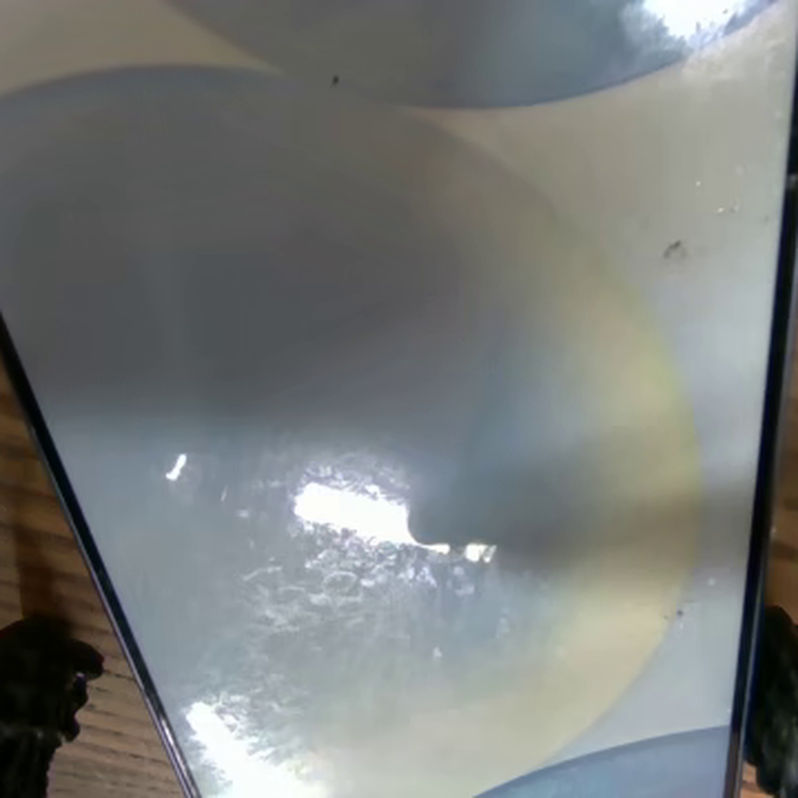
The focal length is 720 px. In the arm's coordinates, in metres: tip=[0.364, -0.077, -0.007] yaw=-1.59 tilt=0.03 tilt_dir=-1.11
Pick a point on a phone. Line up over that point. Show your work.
Phone: at (377, 242)
Where the gripper would land: (404, 655)
Error right in the picture ≈ -0.003 m
Error up in the picture ≈ 0.055 m
Picture right, in the arm's axes = (cos(yaw), sin(yaw)) = (cos(-1.59), sin(-1.59)) = (-0.019, -1.000)
Picture up, in the arm's axes = (-sin(yaw), cos(yaw)) = (1.000, -0.019)
Move = error right × picture right + error up × picture up = -0.003 × (-0.019, -1.000) + 0.055 × (1.000, -0.019) = (0.055, 0.002) m
New position = tip + move = (0.364, -0.077) + (0.055, 0.002) = (0.419, -0.075) m
Distance to move = √(0.055² + 0.002²) = 0.055 m
Already lined up (within 0.02 m)? 0.055 ≥ 0.02, so no
